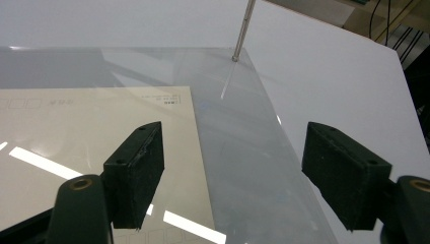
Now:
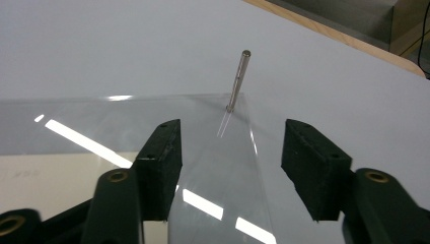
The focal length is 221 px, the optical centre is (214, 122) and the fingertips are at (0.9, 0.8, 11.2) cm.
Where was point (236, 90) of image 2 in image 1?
[243, 35]
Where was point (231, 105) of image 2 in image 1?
[237, 53]
